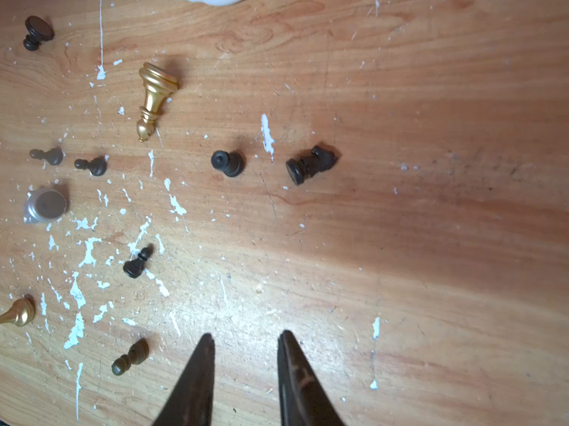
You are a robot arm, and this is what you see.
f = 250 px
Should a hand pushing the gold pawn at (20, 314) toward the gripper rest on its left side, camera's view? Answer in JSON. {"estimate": "yes"}
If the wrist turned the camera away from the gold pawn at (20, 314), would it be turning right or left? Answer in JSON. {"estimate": "right"}
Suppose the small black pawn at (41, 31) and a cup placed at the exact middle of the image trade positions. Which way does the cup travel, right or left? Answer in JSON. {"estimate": "left"}
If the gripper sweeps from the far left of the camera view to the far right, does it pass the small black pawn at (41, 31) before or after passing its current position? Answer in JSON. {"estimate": "before"}
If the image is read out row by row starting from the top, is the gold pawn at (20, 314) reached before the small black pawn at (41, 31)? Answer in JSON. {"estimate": "no"}
